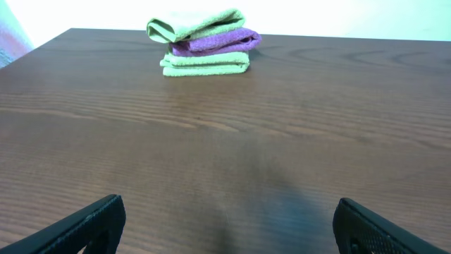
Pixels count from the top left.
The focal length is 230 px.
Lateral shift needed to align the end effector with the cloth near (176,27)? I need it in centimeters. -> left by 7.8 cm
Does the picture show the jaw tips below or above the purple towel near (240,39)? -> below
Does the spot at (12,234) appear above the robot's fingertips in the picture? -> no
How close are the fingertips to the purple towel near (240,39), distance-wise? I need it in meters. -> 0.382 m
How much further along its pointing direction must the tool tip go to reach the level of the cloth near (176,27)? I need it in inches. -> 12.3 in
